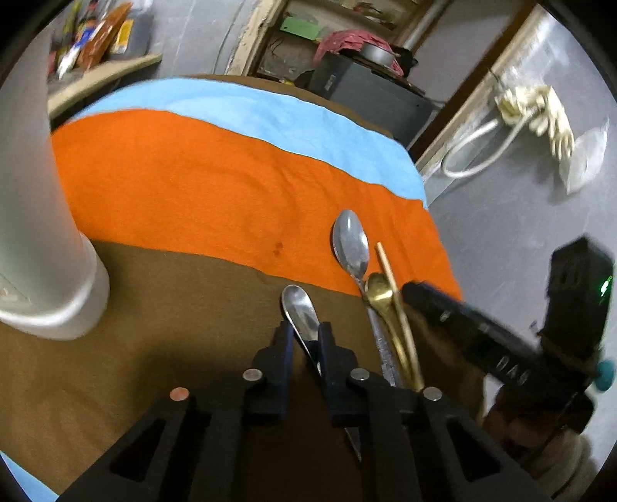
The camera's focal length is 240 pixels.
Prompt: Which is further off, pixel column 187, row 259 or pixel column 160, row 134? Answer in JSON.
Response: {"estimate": "pixel column 160, row 134"}

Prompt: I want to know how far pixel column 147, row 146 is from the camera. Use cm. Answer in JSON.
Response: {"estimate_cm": 14.5}

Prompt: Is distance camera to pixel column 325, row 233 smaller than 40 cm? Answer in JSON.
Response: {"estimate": true}

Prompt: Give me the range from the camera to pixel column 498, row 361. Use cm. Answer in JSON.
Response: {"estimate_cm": 7.6}

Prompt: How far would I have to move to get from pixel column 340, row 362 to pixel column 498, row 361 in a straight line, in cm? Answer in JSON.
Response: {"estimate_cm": 7.6}

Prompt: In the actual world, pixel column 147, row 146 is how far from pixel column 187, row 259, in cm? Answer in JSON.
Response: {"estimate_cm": 11.6}

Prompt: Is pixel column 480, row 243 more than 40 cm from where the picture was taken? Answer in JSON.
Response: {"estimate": true}

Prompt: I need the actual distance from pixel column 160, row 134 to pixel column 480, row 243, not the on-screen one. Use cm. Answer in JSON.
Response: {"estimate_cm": 82.9}

